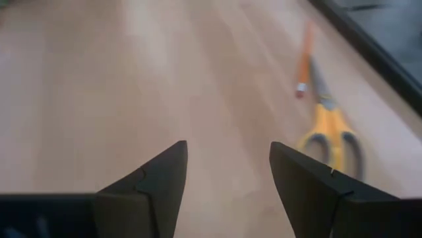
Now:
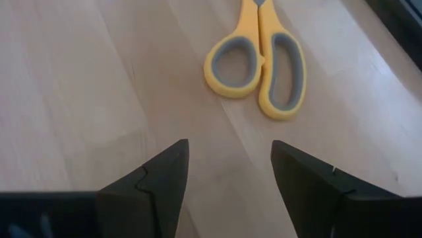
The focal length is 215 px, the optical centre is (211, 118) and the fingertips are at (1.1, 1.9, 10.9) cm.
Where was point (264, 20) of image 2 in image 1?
[334, 122]
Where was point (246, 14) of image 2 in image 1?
[321, 117]
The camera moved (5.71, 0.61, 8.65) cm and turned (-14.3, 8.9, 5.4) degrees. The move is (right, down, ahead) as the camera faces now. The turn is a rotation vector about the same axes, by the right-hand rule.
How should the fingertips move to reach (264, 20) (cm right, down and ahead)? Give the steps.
Match in image 1: (334, 122)
Lens distortion: small
Corrected for the turn = (334, 122) rotated by (14.3, -8.9, -5.4) degrees = (293, 59)
Parallax in y = 59 - 20 = 39 px
Pixels from centre = 59 - 118 = -59 px
Depth = (focal length × move down - pixels from centre × move ahead) / parallax = (215 × 0.61 - (-59) × 8.65) / 39 = (131.15 - (-510.35)) / 39 = 641.5 / 39 = 16.4 cm
Right of the camera = (x - centre x) × depth / focal length = (264 - 211) × 16.4 / 215 = 4.0 cm
Down from the camera = (y - centre y) × depth / focal length = (20 - 118) × 16.4 / 215 = -7.5 cm
From the fingertips = (right, down, depth) - fingertips = (4.0, -7.5, 16.4) - (1.1, 1.9, 10.9) = (2.9, -9.4, 5.5) cm
Would the fingertips close on that exact spot? no
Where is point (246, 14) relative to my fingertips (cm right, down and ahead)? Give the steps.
Match in image 1: (321, 117)
Lens distortion: small
Corrected for the turn = (321, 117) rotated by (14.3, -8.9, -5.4) degrees = (282, 55)
Parallax in y = 55 - 14 = 41 px
Pixels from centre = 55 - 118 = -63 px
Depth = (focal length × move down - pixels from centre × move ahead) / parallax = (215 × 0.61 - (-63) × 8.65) / 41 = (131.15 - (-544.95)) / 41 = 676.1 / 41 = 16.5 cm
Right of the camera = (x - centre x) × depth / focal length = (246 - 211) × 16.5 / 215 = 2.7 cm
Down from the camera = (y - centre y) × depth / focal length = (14 - 118) × 16.5 / 215 = -8.0 cm
From the fingertips = (right, down, depth) - fingertips = (2.7, -8.0, 16.5) - (1.1, 1.9, 10.9) = (1.6, -9.9, 5.6) cm
Would the fingertips close on that exact spot? no
